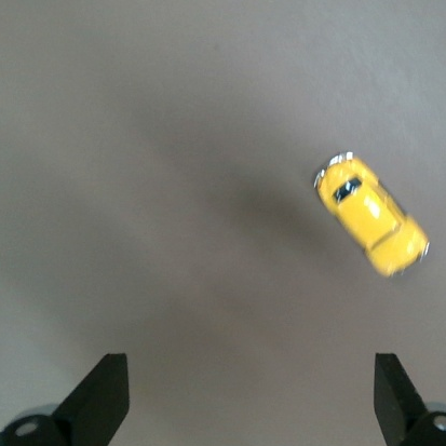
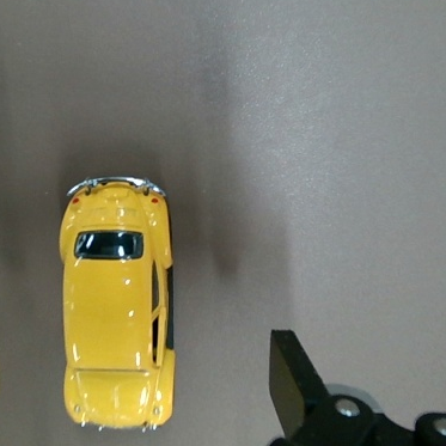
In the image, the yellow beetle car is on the left.
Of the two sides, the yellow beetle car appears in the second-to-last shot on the right.
